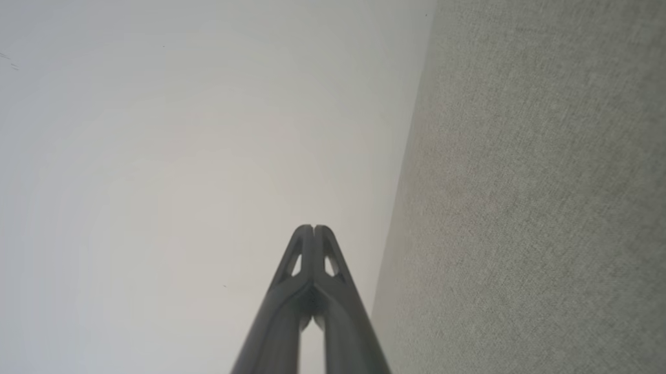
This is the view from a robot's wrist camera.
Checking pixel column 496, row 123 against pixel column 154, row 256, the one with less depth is pixel column 496, row 123.
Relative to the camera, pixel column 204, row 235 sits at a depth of 26.0 in.
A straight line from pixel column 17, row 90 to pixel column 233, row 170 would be 15.1 in long.
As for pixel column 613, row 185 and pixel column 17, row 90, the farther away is pixel column 17, row 90.
